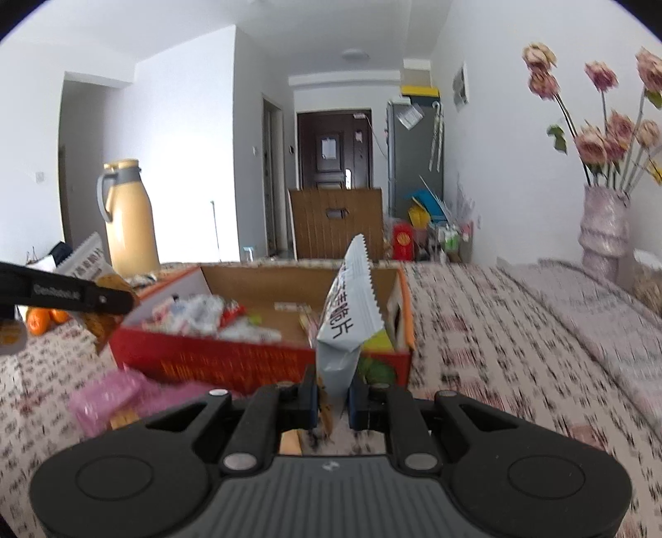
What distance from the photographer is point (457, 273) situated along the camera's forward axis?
622 millimetres

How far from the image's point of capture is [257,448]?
0.198 feet

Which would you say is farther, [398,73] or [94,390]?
[398,73]

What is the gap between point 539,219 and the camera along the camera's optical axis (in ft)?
3.202

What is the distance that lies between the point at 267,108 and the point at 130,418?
4.041 m

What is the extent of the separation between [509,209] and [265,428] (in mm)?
1552

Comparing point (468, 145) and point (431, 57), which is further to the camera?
point (431, 57)

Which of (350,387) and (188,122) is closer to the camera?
(350,387)

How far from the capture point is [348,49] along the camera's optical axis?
9.237 ft

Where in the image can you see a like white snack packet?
(352, 315)

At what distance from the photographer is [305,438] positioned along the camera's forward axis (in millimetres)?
225

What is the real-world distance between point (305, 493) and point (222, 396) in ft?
0.149

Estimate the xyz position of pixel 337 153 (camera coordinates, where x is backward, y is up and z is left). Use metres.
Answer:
(-4.366, 2.232, -0.085)

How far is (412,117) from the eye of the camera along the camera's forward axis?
2545 millimetres

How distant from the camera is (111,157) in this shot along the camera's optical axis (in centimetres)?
258.9

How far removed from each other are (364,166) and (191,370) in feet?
15.306

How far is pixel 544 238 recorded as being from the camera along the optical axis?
0.942m

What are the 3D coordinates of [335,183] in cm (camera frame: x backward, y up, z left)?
(-453.8, 179.4, -4.7)
